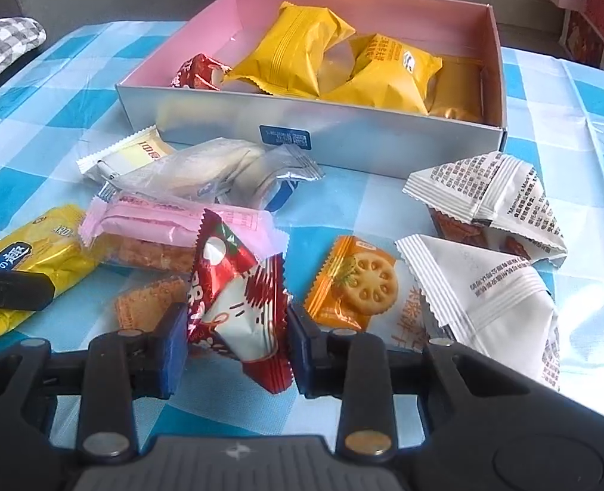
(1) I'd like the distance from the camera to point column 326, row 90. Roughly is fine.
Solution: Around 318 millimetres.
(2) Distance of point column 238, row 70 from the lens? Roughly is fine.
Solution: Around 303 millimetres.
(3) Is it the case that point column 259, row 360 lies farther from the camera than point column 8, row 26? (yes/no)
Solution: No.
(4) Estimate the distance from the camera to point column 272, row 154. Roughly is fine.
Solution: Around 241 millimetres.
(5) Can you tell how far point column 429, row 142 is from the camera? Roughly is fine.
Solution: Around 228 millimetres.
(6) What's the camera depth reading for point column 456, row 154? Roughly is fine.
Solution: Around 227 millimetres.
